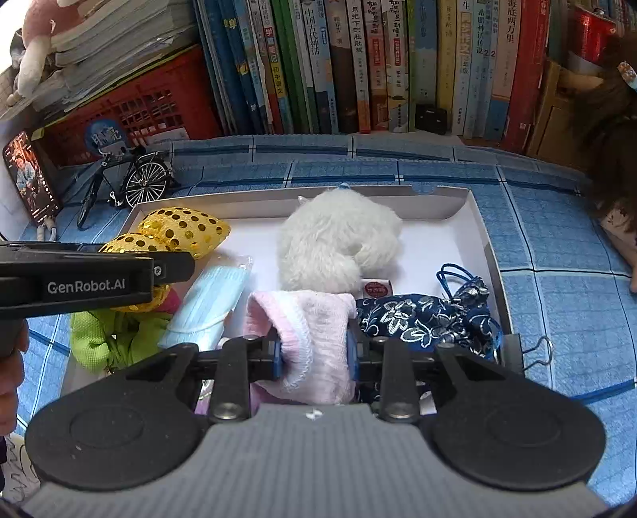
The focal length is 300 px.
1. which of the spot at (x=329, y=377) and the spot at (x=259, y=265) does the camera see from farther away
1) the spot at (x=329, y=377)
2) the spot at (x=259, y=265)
2
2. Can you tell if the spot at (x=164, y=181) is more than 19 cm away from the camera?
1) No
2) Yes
2
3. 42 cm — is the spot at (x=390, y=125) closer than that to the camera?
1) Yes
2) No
1
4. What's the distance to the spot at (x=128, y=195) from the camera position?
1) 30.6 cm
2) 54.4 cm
1
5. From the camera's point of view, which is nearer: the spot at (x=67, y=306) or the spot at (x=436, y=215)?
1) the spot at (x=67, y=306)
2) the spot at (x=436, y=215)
1
